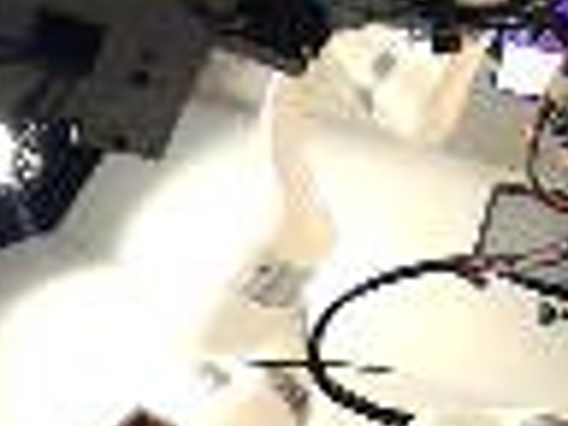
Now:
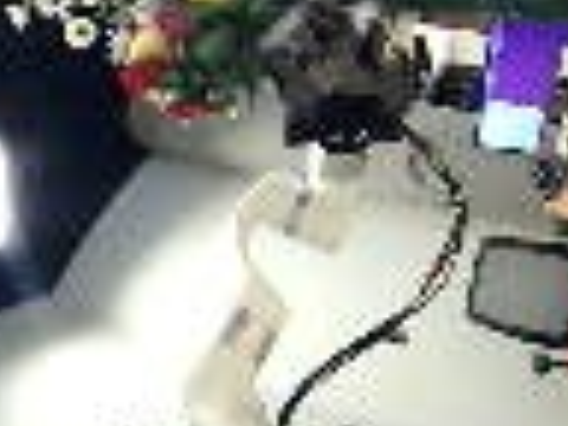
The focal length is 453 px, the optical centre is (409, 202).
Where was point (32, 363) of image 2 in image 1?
[35, 300]
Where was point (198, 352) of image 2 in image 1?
[205, 291]
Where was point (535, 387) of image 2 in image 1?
[540, 339]
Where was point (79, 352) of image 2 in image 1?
[83, 286]
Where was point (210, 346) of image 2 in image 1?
[217, 285]
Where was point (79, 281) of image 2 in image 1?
[84, 217]
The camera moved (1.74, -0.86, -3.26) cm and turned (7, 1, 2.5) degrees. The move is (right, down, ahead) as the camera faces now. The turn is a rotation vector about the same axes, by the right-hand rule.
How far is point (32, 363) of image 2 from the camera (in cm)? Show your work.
Same point in image 1: (35, 300)
Lens distortion: too large to triangulate
Depth by eye ≈ 183.7 cm
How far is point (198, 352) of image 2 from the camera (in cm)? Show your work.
Same point in image 1: (205, 291)
Lens distortion: too large to triangulate
Depth by eye ≈ 47.0 cm
